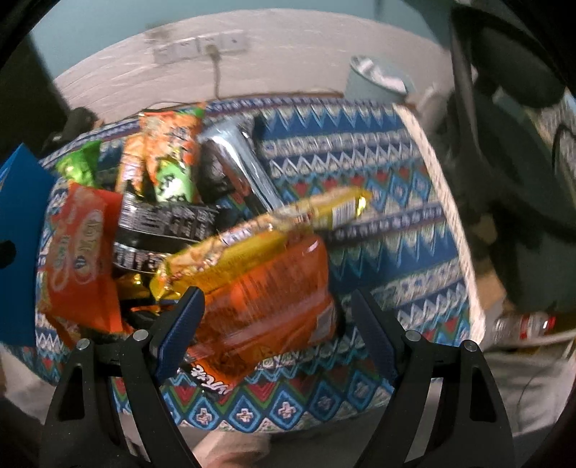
Question: Along the camera's optical axis, how much farther is point [379, 206] than point [215, 325]? Give it in m.
Answer: approximately 0.119 metres

Question: Along the camera's optical axis, how much farther is point [162, 89] than point [232, 109]? Give it in m.
Answer: approximately 0.397 metres

Question: Along the camera's optical axis, how much farther is point [260, 160] than point [224, 387]? Give it in m.
Answer: approximately 0.148 metres

Question: How far into the scene is point [149, 156], counting from the camera? Give it in m.
Answer: approximately 0.197 metres

Question: Please determine how far apart point [149, 156] and point [232, 109] are. Give it in m.
Answer: approximately 0.141 metres

Question: Distance, point [162, 89] to point [215, 325]? Give it in m.
Answer: approximately 0.941 metres

